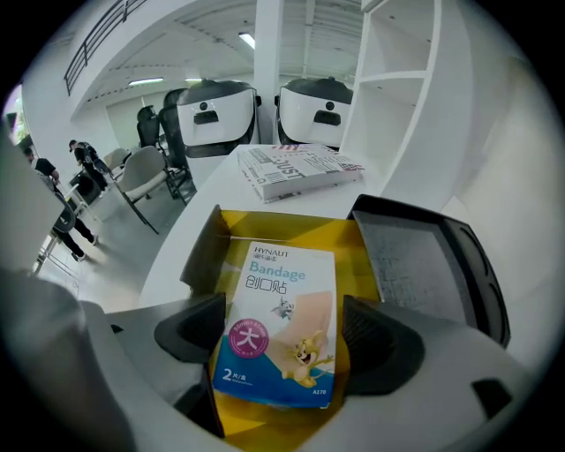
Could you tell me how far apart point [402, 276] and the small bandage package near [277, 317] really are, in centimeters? ~10.6 centimeters
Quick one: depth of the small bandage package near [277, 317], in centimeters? ~9.4 centimeters
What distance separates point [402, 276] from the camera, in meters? ~0.081 meters
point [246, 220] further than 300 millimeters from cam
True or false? false
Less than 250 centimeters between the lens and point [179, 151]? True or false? true
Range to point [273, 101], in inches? ~41.5 inches
